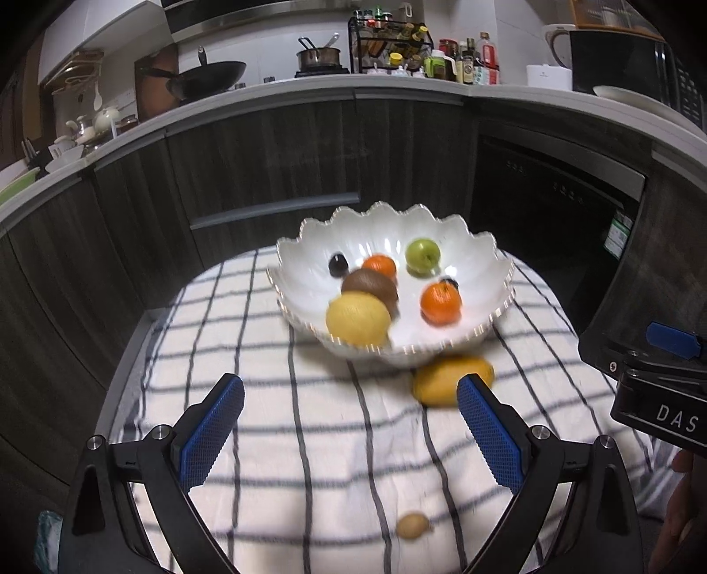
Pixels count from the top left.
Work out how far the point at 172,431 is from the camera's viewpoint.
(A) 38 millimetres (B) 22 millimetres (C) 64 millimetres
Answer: (C)
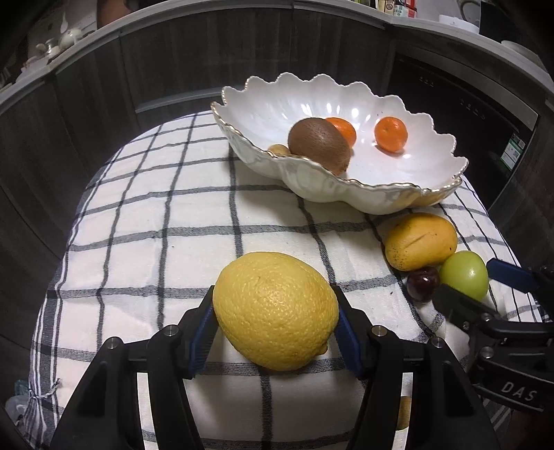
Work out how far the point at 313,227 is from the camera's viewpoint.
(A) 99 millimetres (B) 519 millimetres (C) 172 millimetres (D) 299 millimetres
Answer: (C)
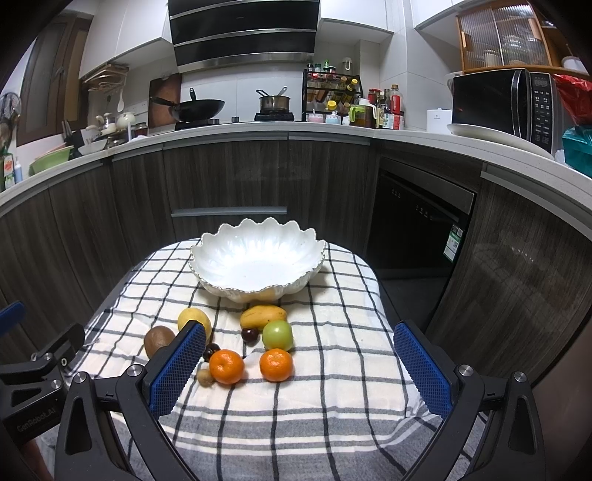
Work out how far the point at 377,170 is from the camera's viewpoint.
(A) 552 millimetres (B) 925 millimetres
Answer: (B)
